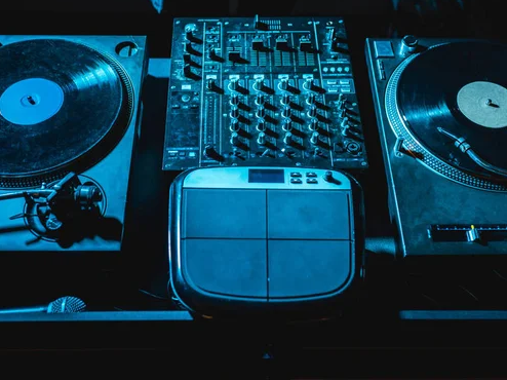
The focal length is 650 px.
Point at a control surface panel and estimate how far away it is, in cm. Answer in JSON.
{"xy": [263, 95], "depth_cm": 103.8}
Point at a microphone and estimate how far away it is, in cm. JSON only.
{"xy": [49, 308], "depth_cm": 92.2}
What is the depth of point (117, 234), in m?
0.927
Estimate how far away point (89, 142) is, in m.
0.972
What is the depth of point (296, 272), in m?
0.850
